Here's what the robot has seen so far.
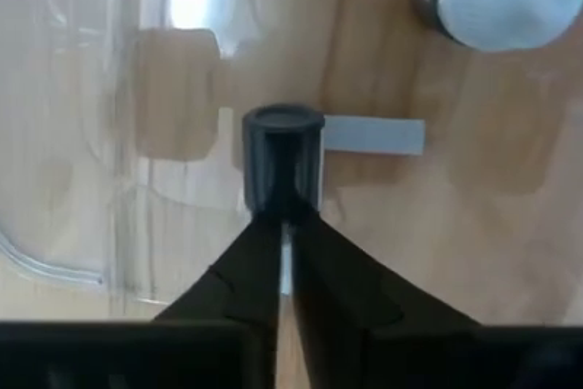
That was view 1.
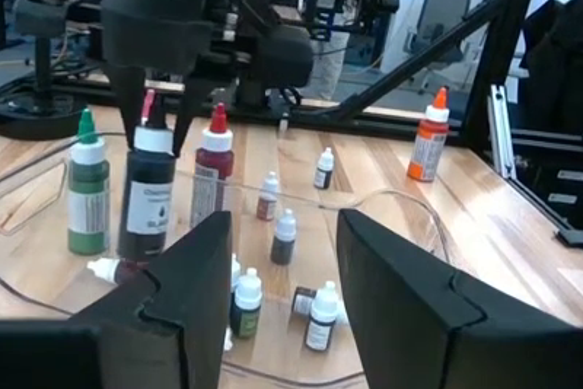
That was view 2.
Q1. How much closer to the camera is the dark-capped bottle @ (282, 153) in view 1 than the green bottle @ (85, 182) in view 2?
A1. 270 mm

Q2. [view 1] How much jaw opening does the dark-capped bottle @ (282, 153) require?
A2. 17 mm

